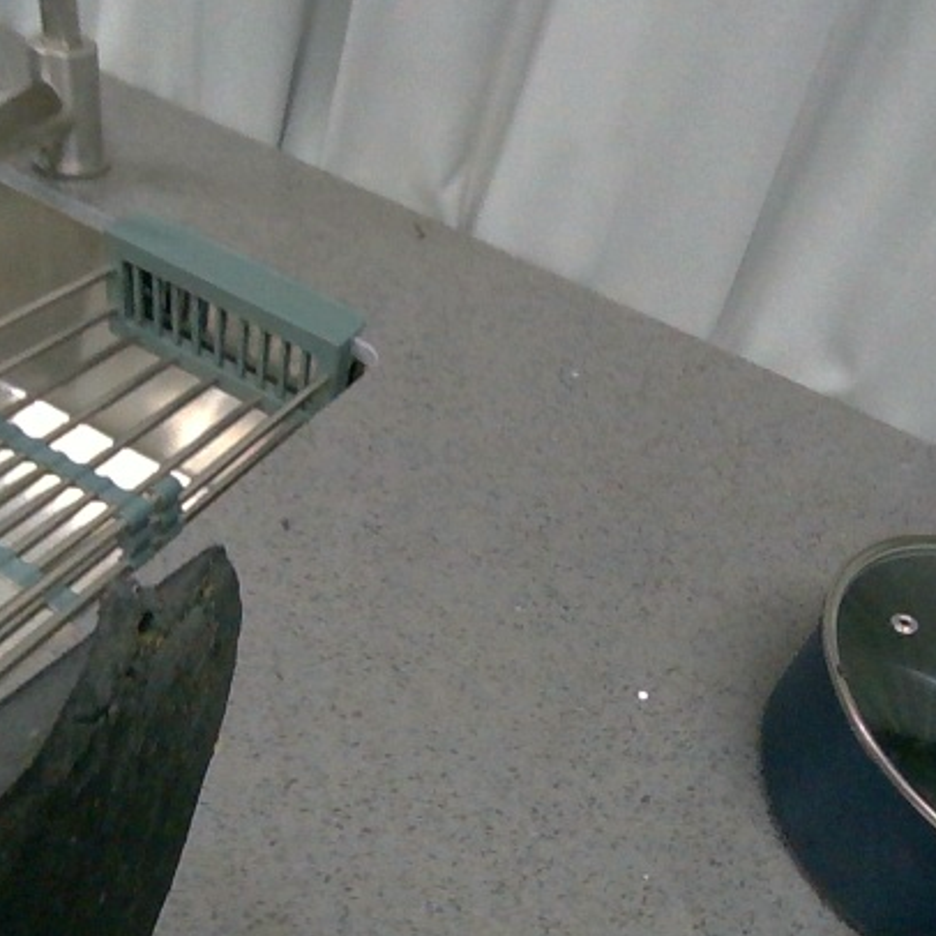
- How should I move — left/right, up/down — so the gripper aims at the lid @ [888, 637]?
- 6.5 inches to the right; 9.9 inches down.
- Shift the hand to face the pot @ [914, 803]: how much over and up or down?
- 4.8 inches to the right; 8.1 inches down.
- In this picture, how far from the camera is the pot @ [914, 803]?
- 12.4 inches.
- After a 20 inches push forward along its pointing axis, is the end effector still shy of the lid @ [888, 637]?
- No.
